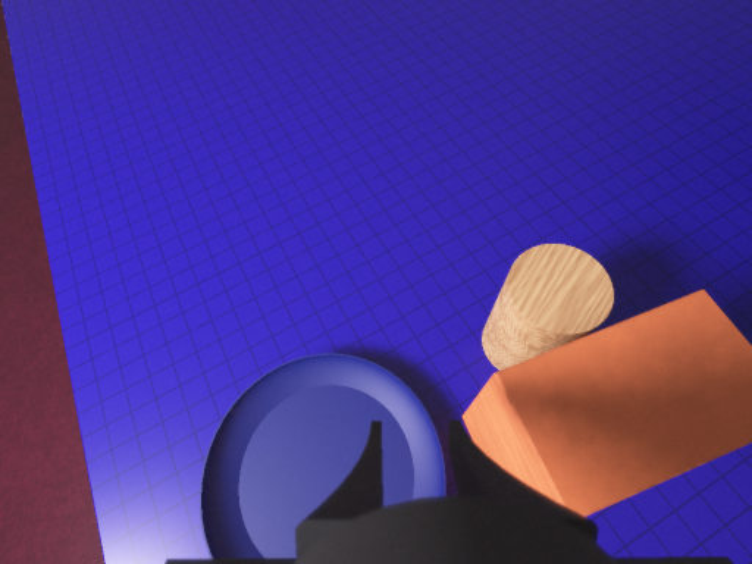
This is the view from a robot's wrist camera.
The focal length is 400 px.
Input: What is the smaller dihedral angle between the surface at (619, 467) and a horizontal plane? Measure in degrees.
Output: 0
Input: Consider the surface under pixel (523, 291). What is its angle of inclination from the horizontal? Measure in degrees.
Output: 0
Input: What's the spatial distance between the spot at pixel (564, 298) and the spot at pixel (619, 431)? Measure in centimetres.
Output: 7
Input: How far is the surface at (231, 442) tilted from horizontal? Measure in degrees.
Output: 34
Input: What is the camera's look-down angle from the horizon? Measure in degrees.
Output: 63
